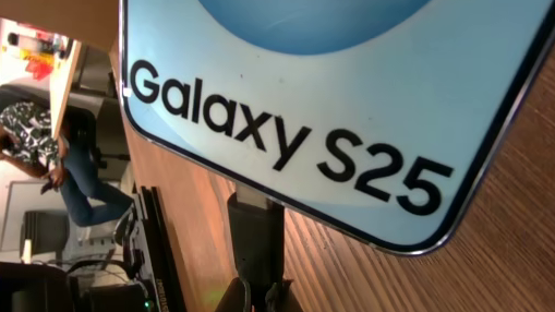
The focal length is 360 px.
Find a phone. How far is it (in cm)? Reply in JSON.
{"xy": [330, 81], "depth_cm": 5.3}
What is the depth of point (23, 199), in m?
2.575
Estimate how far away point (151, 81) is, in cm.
7.1
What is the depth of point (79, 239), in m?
2.574
